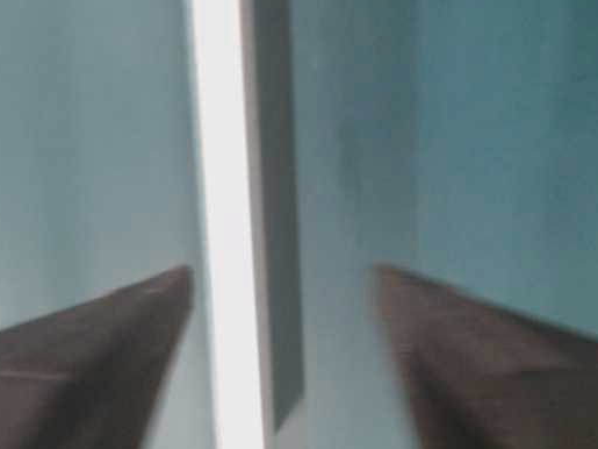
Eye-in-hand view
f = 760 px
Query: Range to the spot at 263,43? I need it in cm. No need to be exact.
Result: 29 cm
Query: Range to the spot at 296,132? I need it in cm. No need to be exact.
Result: 30 cm
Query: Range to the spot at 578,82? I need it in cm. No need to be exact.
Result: 29 cm
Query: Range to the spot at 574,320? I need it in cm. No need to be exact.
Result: 31 cm
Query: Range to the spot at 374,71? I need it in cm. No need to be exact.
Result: 29 cm
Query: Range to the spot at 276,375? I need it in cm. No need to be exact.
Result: 32 cm
